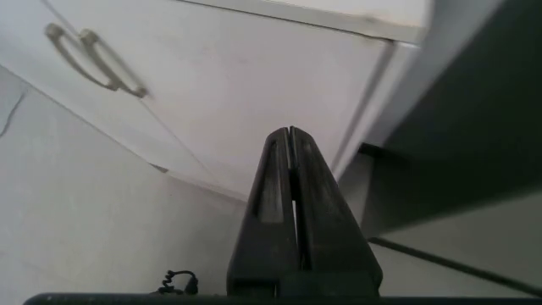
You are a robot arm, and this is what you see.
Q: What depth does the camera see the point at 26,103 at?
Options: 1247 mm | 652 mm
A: 1247 mm
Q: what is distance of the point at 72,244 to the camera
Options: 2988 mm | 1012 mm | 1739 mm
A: 1012 mm
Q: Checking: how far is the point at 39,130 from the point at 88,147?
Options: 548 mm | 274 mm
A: 274 mm
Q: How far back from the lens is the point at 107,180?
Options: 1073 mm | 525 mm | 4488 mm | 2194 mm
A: 1073 mm
